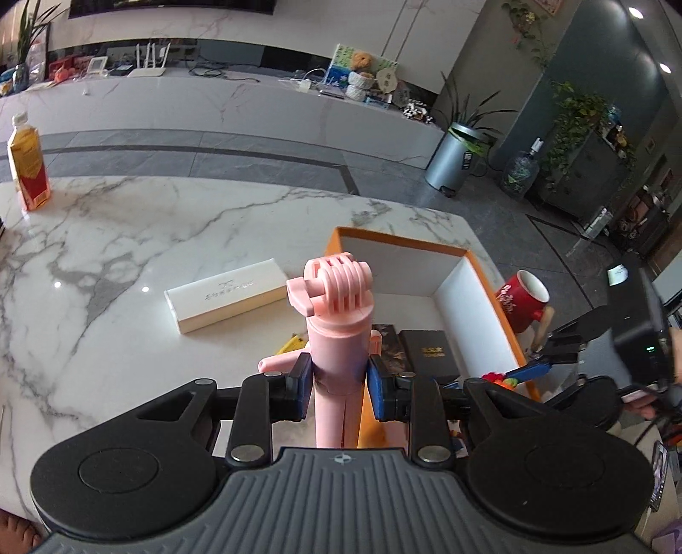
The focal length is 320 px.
Say the depth of the pink stick at (336, 324).

roughly 4.6in

Can you tell how far pixel (308, 368) is from the camera?

roughly 4.9in

At what distance from the camera does the counter at (106, 255) appear?

roughly 14.5in

Quick one: depth of pixel (498, 162)?

roughly 91.5in

Pixel (588, 177) is how far from the camera?

roughly 86.8in

